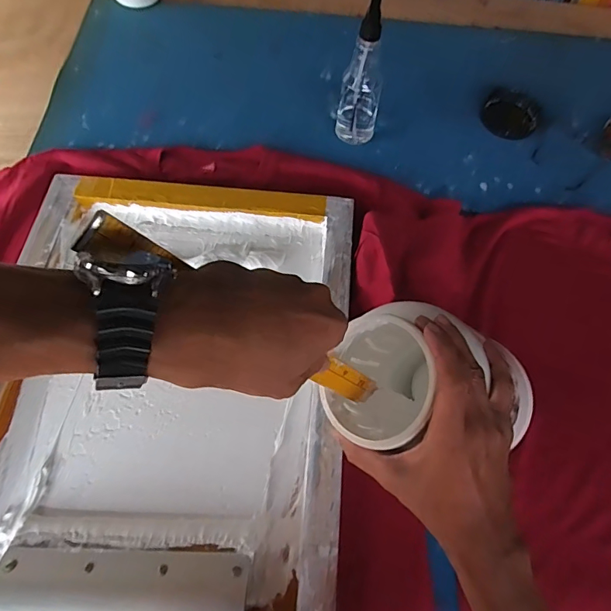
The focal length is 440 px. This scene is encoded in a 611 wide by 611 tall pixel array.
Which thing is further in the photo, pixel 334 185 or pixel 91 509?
pixel 334 185

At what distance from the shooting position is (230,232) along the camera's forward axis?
2.263ft

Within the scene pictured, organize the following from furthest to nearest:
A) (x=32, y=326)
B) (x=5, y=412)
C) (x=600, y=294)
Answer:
(x=600, y=294) > (x=5, y=412) > (x=32, y=326)

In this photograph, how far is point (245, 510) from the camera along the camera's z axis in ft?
1.701

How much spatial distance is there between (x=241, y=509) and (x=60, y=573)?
0.611 feet

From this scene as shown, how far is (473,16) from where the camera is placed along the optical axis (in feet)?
3.166

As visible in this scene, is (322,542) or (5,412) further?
(5,412)

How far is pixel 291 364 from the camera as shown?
261 mm

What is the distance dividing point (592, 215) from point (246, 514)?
2.274 feet

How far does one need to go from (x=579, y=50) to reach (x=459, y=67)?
306mm

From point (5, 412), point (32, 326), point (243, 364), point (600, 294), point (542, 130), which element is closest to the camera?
point (32, 326)

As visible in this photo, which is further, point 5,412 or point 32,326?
point 5,412

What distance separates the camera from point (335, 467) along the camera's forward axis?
519 mm

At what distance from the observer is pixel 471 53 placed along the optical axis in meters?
0.896

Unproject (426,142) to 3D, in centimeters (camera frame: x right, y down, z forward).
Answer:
(21.8, -29.4, 77.5)

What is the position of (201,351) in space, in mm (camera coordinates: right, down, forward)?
(-50, 22, 217)

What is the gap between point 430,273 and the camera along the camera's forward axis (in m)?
0.644

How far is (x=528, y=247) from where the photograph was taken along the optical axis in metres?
0.677

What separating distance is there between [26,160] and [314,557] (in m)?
0.732

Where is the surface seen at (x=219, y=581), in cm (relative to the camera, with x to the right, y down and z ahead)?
(-8.8, 28.3, 46.5)

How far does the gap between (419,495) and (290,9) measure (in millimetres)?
994

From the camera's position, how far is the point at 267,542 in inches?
20.06

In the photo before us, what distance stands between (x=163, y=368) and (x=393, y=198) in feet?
1.844
